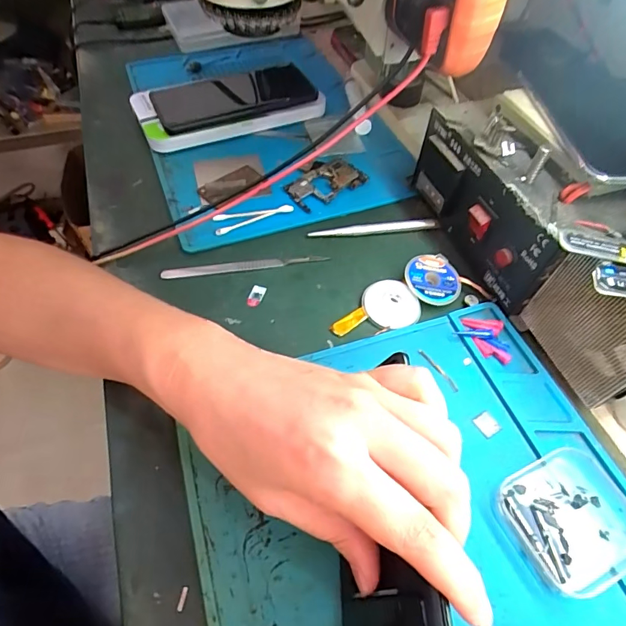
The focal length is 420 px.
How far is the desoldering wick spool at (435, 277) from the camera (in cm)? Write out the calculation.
Opposite edges: (405, 280), (460, 280)
Physical span across the view: about 4.4 cm
Span in the image = 460 - 405 = 55 px
Depth = focal length * physical span / span in the image = 420 * 4.4 / 55 = 33.6 cm
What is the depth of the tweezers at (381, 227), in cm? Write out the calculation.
Opposite edges: (307, 235), (438, 223)
Physical span across the view: about 11.7 cm
Span in the image = sqrt((438 - 307)^2 + (235 - 223)^2) = 132 px
Depth = focal length * physical span / span in the image = 420 * 11.7 / 132 = 37.2 cm
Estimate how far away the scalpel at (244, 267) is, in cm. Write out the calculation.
Opposite edges: (159, 275), (329, 257)
Physical span across the view: about 14.0 cm
Span in the image = sqrt((329 - 159)^2 + (275 - 257)^2) = 171 px
Depth = focal length * physical span / span in the image = 420 * 14.0 / 171 = 34.4 cm
